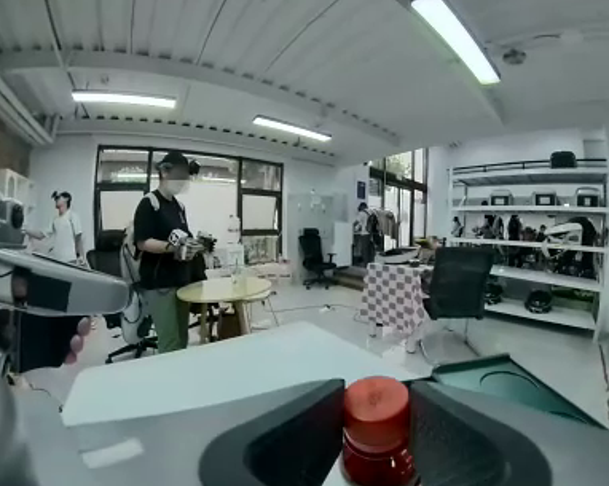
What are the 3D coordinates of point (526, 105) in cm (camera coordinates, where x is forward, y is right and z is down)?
(214.8, 275.6, -198.2)

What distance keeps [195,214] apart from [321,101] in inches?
123.07

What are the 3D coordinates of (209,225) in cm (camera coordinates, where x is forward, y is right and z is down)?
(495.5, -188.5, -35.8)

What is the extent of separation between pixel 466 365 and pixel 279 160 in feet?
18.692

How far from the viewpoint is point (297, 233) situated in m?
5.093

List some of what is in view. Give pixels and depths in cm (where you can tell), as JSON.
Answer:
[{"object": "round wooden table", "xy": [225, 290], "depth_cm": 152.3}, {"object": "box", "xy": [542, 386], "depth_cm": 17.8}, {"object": "small bottle", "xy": [378, 461]}]

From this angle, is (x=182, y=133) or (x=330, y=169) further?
(x=330, y=169)

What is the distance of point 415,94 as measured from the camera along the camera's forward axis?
8.992 ft

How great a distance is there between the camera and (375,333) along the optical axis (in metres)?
2.332

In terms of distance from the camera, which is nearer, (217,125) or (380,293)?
(380,293)

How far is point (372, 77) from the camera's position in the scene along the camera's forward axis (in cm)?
255.3

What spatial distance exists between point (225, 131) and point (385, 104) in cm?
300.7

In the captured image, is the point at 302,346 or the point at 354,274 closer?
the point at 302,346

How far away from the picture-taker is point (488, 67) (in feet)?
4.707

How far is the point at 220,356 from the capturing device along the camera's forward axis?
536 millimetres

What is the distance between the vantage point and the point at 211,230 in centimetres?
496.8

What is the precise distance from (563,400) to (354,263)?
18.811 feet

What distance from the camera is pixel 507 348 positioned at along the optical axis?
1.614 metres
